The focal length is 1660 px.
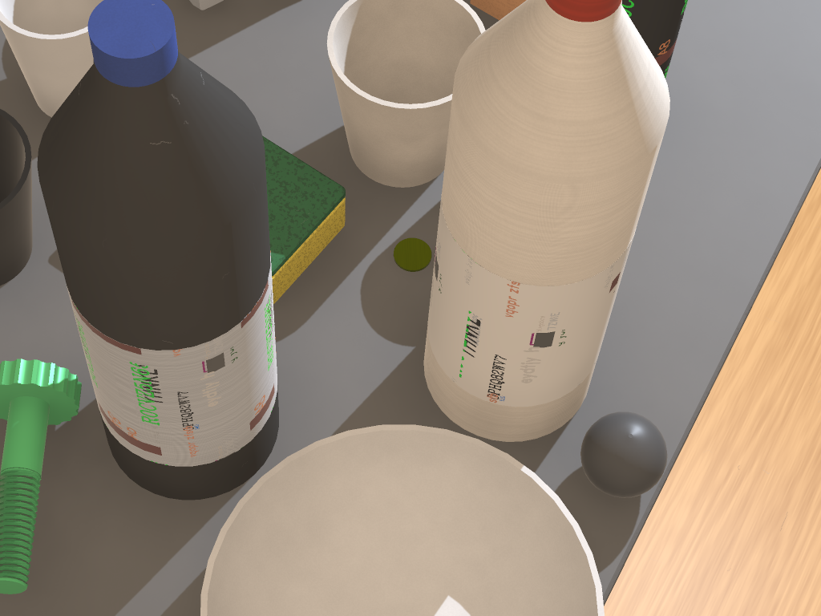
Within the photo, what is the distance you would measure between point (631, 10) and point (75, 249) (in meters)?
0.344

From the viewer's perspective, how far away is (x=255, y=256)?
2.208 feet

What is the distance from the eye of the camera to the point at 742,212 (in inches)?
36.42

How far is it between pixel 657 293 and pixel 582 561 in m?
0.183

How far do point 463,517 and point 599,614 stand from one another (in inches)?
3.52

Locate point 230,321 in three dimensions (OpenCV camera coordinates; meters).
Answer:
(-0.075, 0.006, 0.690)

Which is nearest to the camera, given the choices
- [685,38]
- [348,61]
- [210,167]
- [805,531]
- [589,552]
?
[210,167]

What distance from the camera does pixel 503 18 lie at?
65.5 cm

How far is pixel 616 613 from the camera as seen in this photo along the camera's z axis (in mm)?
1748

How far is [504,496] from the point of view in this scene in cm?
80.2

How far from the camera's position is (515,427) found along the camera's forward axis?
833mm

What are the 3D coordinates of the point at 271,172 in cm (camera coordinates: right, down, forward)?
(-7.4, -7.2, 88.2)

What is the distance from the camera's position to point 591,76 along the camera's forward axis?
623 millimetres

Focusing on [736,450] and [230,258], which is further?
[736,450]

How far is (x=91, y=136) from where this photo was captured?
60.4 cm

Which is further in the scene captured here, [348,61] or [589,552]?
[348,61]

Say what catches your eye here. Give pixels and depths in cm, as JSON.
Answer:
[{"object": "ball", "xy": [624, 454], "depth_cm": 80.2}, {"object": "coin", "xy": [412, 254], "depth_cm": 89.9}]

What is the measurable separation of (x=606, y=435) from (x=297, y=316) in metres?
0.180
